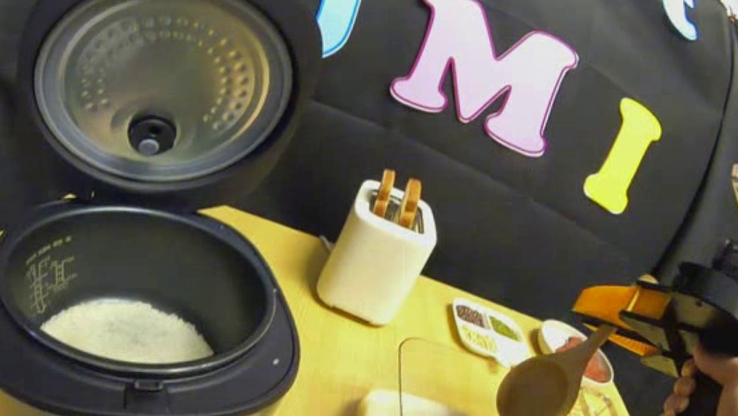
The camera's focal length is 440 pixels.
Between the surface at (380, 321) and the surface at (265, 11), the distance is 49 centimetres.
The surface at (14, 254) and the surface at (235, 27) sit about 25 centimetres from each other.
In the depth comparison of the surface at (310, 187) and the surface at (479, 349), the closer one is the surface at (479, 349).
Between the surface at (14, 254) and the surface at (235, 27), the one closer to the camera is the surface at (14, 254).
